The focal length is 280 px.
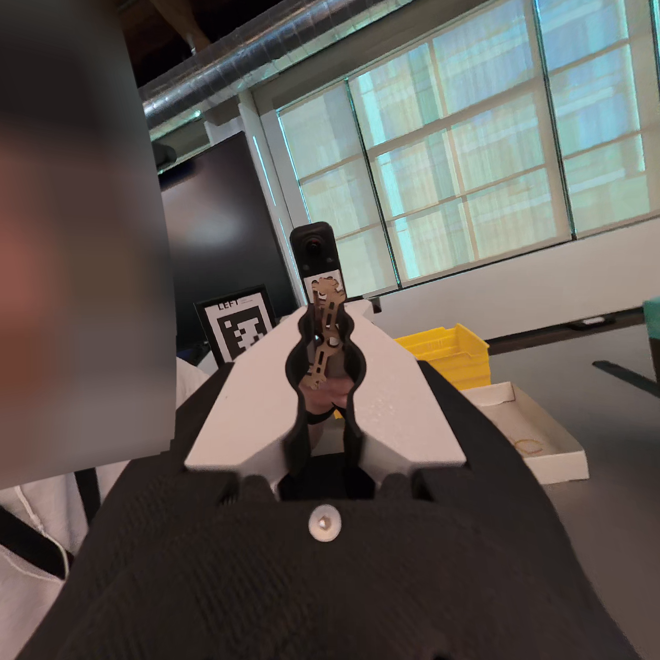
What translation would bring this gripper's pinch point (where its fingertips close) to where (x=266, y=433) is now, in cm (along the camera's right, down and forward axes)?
(-1.5, 4.0, -8.3)

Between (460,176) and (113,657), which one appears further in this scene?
(460,176)

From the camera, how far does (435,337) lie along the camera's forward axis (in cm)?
66.4

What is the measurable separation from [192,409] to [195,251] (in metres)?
1.72

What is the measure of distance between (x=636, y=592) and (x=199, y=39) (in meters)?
3.41

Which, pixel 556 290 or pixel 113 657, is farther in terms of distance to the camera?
pixel 556 290

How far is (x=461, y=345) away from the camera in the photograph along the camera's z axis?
2.102 ft

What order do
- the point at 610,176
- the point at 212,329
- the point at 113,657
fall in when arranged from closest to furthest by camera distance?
1. the point at 113,657
2. the point at 212,329
3. the point at 610,176

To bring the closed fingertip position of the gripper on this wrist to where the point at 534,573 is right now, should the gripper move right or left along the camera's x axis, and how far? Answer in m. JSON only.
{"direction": "right", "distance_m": 0.034}

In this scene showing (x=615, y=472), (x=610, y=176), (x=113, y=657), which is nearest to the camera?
(x=113, y=657)

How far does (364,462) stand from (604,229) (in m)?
3.46

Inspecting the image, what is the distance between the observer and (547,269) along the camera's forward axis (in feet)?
8.16

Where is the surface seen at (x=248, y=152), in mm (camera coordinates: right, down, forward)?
(-413, -897, 1402)

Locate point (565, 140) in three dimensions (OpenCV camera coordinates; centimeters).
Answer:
(199.8, -161.0, 234.8)

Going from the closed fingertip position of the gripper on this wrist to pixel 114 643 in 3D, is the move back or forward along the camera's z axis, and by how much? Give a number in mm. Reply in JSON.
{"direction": "back", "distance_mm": 115}

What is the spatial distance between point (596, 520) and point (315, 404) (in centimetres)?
27.8

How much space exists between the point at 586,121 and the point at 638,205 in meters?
0.82

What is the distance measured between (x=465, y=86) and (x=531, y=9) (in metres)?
0.65

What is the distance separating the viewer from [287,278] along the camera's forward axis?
4.888 ft

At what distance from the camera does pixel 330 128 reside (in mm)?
2681

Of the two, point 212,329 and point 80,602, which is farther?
point 212,329

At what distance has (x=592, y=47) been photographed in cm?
219.4

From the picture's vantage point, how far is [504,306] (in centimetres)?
261.6

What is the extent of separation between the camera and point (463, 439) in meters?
0.07

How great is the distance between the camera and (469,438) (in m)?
0.07

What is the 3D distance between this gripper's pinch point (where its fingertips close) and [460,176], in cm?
303.3

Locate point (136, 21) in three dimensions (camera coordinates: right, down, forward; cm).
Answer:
(-151.5, -242.4, 217.3)
